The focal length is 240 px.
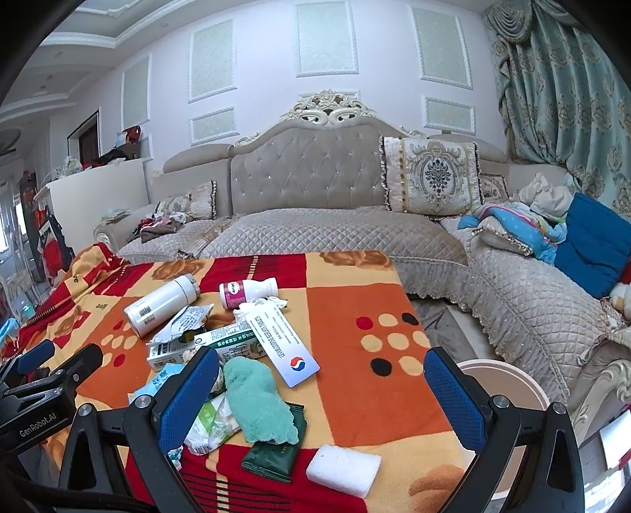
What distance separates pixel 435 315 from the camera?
3.713ft

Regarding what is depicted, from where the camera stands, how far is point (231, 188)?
66.05 inches

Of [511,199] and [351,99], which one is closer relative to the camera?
[511,199]

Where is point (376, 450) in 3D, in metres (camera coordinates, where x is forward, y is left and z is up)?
(0.199, -0.059, -0.173)

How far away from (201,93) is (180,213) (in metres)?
1.133

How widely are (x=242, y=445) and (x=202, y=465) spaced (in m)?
0.053

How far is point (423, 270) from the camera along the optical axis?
111.2 centimetres

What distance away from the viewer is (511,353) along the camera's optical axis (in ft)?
2.125

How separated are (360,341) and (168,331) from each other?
28.6 cm

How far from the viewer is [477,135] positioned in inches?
56.56

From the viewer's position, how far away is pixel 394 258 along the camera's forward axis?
43.49 inches

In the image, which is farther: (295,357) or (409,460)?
(295,357)

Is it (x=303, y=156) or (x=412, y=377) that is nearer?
(x=412, y=377)

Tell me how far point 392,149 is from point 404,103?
60.3 centimetres

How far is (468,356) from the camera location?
86.6 cm

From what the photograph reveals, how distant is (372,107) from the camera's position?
1468mm

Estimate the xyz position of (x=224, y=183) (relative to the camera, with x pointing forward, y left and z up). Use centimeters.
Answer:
(166.6, 71.0, 74.2)
